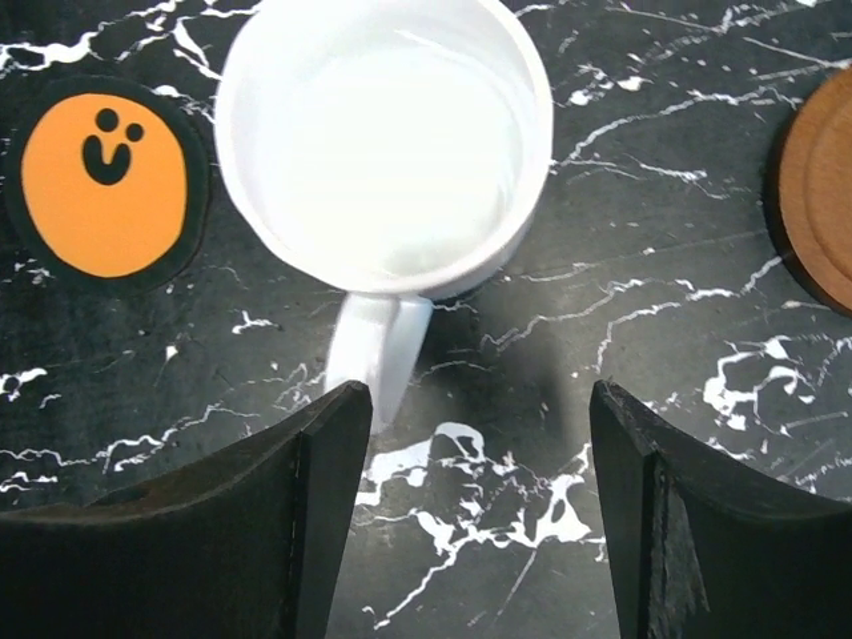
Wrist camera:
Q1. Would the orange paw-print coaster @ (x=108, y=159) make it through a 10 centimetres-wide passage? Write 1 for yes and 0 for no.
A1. 1

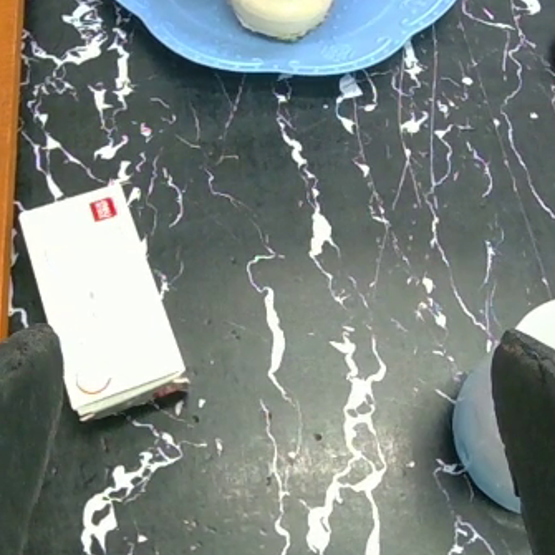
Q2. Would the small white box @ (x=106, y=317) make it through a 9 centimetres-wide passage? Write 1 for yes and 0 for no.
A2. 1

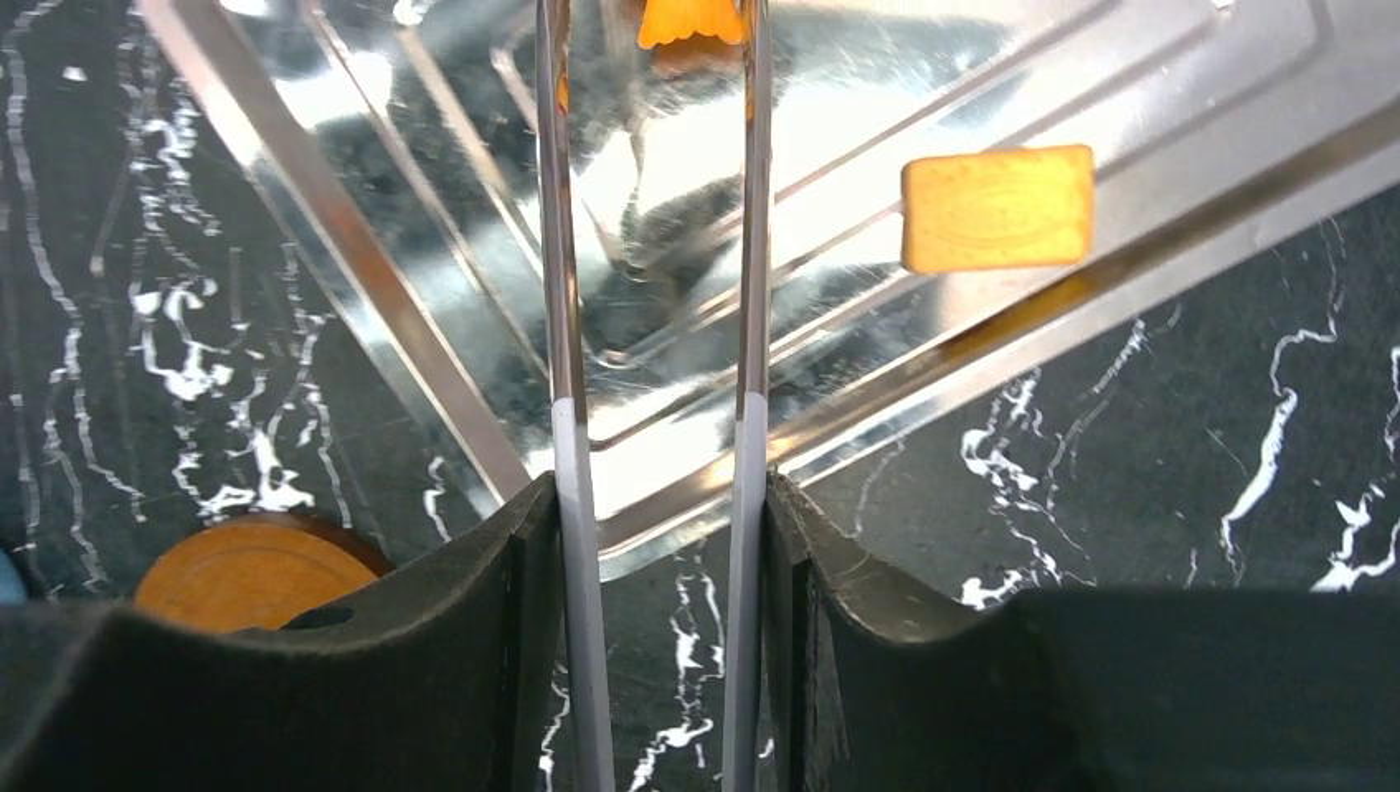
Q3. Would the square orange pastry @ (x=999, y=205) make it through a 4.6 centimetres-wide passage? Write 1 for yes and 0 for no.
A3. 1

